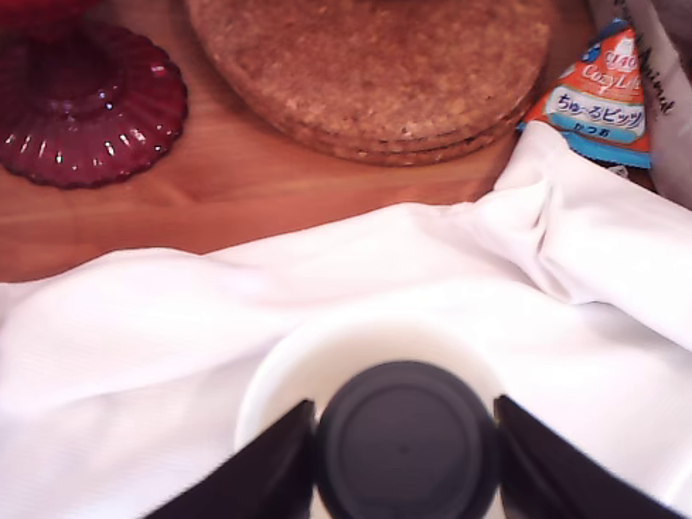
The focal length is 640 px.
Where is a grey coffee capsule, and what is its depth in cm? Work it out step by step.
Location: (408, 456)
Edge pixels: (314, 459), (497, 459)
Size in pixels = 497 - 314 = 183 px
Real size: about 3.1 cm
Depth = focal length * real size / size in pixels = 640 * 3.1 / 183 = 10.8 cm
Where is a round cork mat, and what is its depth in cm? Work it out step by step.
Location: (365, 37)
Edge pixels: (194, 31), (537, 77)
Size in pixels = sqrt((537 - 194)^2 + (77 - 31)^2) = 346 px
Real size: about 16.8 cm
Depth = focal length * real size / size in pixels = 640 * 16.8 / 346 = 31.1 cm
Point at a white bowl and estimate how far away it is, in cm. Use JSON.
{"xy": [290, 378], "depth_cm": 19.1}
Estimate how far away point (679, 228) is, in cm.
27.3
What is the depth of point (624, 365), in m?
0.282
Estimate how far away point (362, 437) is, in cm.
11.0
